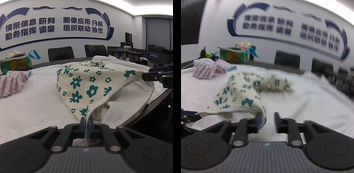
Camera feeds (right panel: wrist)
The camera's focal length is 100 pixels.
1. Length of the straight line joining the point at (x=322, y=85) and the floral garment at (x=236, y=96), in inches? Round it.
~23 in
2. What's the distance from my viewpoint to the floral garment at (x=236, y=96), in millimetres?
~215 mm
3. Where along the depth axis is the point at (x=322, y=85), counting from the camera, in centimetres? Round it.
~60 cm
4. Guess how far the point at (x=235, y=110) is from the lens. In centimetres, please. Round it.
~18 cm
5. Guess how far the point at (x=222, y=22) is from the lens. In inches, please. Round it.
~92 in
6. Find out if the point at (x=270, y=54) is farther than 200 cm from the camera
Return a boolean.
true
